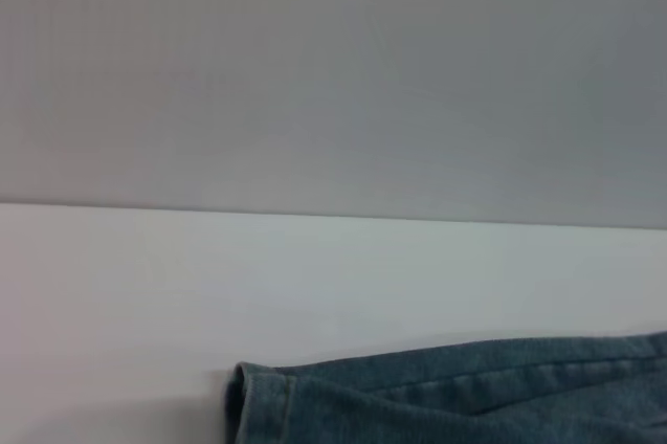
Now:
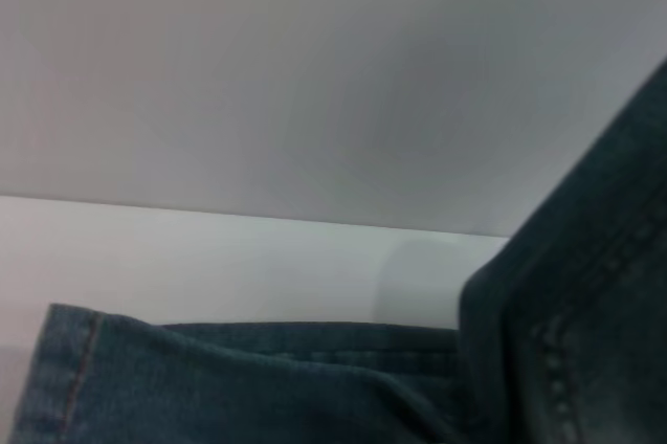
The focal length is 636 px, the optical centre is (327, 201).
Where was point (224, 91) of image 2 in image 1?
[397, 120]
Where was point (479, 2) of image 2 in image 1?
[665, 23]
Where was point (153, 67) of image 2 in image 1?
[334, 104]
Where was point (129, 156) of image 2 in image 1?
[305, 179]
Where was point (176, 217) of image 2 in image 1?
[344, 231]
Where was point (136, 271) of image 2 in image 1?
[318, 290]
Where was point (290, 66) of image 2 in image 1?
[463, 94]
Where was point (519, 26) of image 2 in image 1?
out of view
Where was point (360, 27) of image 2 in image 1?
[538, 55]
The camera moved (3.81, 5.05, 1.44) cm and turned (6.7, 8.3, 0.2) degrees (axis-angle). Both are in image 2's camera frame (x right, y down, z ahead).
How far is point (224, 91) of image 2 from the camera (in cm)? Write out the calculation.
Same point in image 1: (397, 120)
Lens distortion: small
Without the rotation = (397, 120) rotated by (-6.7, -8.3, -0.2) degrees = (304, 195)
Parallax in y = 195 − 91 = 104 px
Pixels from centre = 195 − 201 = -6 px
Depth = (focal length × move down − pixels from centre × move ahead) ÷ parallax = (636 × 5.05 − (-6) × 1.44) ÷ 104 = (3211.8 − (-8.64)) ÷ 104 = 3220.44 ÷ 104 = 31.0 cm
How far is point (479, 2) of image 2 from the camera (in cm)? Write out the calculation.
Same point in image 1: (665, 23)
Lens distortion: small
Without the rotation = (665, 23) rotated by (-6.7, -8.3, -0.2) degrees = (548, 108)
Parallax in y = 108 − 2 = 106 px
Pixels from centre = 108 − 201 = -93 px
Depth = (focal length × move down − pixels from centre × move ahead) ÷ parallax = (636 × 5.05 − (-93) × 1.44) ÷ 106 = (3211.8 − (-133.92)) ÷ 106 = 3345.72 ÷ 106 = 31.6 cm
